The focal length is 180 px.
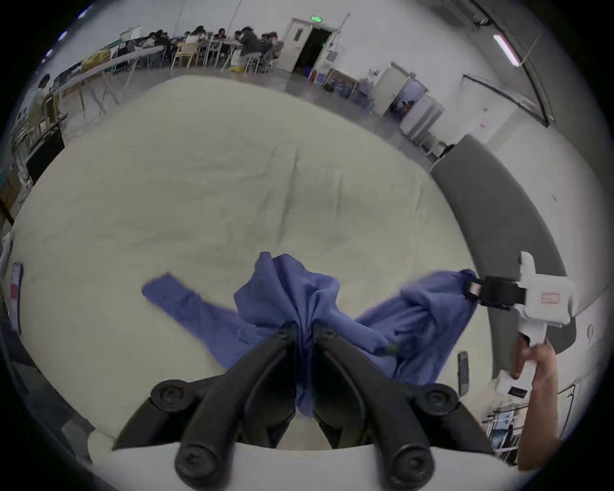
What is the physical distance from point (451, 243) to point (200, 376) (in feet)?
3.194

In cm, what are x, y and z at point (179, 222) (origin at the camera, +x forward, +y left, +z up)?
(26.4, 22.2, 4.1)

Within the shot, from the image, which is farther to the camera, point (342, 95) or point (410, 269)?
point (342, 95)

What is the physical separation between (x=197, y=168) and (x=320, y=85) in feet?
21.375

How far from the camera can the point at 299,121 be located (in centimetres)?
64.2

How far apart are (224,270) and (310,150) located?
0.467 metres

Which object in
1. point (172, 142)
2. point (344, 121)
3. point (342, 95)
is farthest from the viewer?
point (342, 95)

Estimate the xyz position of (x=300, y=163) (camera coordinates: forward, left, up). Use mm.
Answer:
(474, 20, 232)

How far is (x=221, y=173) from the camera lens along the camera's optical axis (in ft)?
1.148

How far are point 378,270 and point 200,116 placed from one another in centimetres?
71.2

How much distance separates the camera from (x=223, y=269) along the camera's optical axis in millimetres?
263

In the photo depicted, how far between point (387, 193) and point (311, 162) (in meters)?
0.301

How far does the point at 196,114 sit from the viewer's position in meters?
0.436

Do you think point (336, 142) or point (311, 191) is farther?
point (336, 142)

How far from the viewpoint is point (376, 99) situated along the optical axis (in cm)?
481.4

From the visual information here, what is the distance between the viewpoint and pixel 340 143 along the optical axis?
2.183 feet

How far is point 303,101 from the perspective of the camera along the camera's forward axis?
856 mm

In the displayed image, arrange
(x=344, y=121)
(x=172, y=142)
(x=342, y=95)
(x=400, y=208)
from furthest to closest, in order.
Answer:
(x=342, y=95) > (x=344, y=121) > (x=400, y=208) > (x=172, y=142)

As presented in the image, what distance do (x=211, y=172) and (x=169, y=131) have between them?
0.256m

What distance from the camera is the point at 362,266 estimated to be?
14.86 inches

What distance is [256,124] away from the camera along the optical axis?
0.511m

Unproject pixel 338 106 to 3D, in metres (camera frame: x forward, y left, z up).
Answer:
(3.370, -0.714, 3.230)

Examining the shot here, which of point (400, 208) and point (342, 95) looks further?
point (342, 95)
